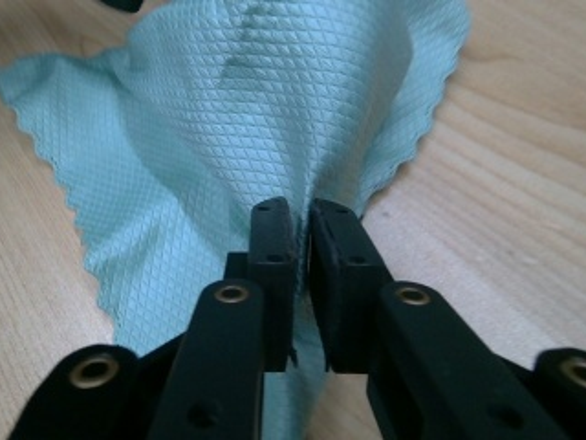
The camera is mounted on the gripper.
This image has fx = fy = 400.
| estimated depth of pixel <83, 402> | 49 mm. |
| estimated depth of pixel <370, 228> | 138 mm. |
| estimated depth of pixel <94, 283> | 136 mm. |
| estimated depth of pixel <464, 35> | 165 mm. |
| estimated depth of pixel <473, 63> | 168 mm. |
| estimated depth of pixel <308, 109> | 103 mm. |
